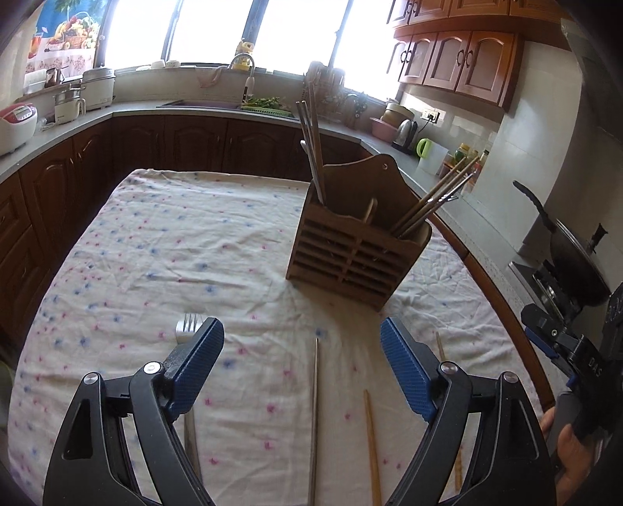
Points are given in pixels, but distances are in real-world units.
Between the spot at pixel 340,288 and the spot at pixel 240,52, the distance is 171.0cm.
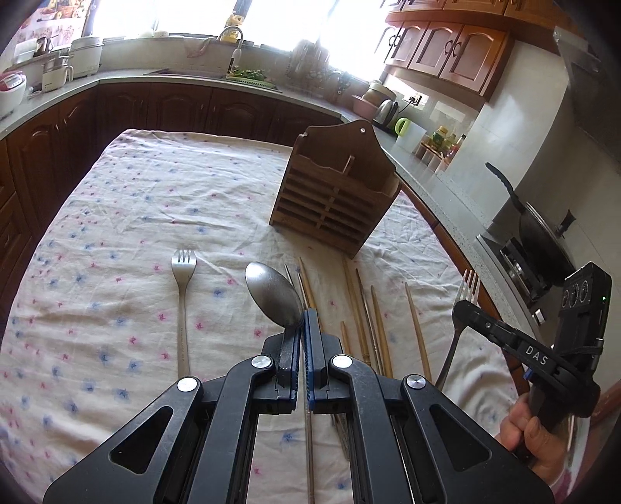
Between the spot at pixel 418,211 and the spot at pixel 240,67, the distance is 147.3cm.
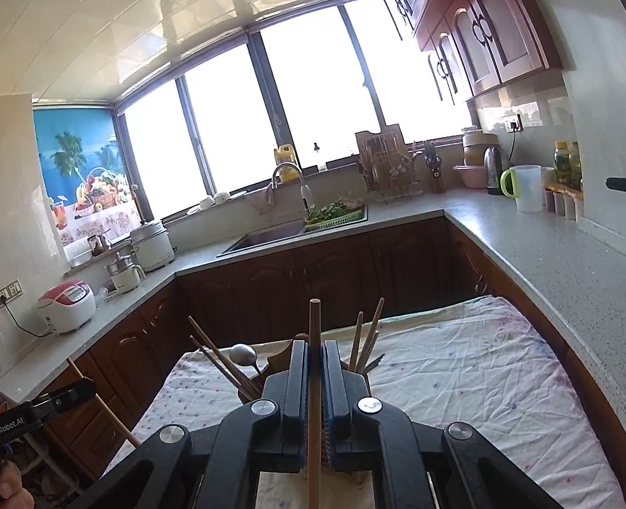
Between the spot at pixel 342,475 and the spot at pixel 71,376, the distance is 106.1cm.
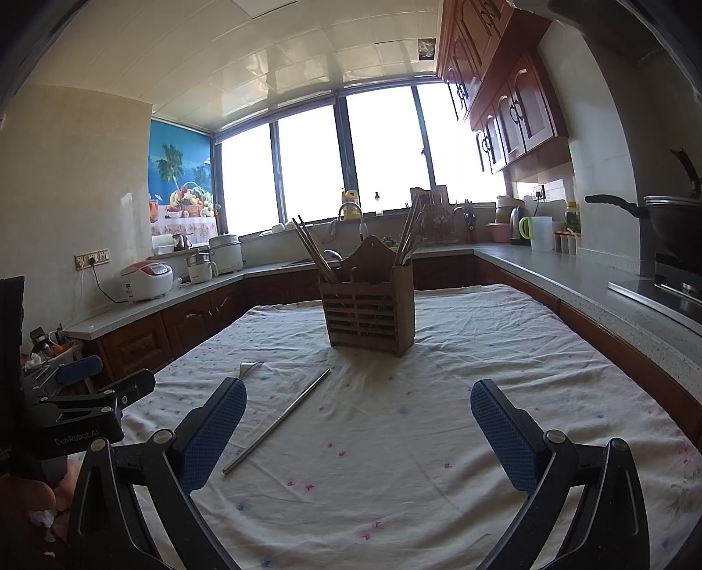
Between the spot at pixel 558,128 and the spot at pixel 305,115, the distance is 212.7cm.
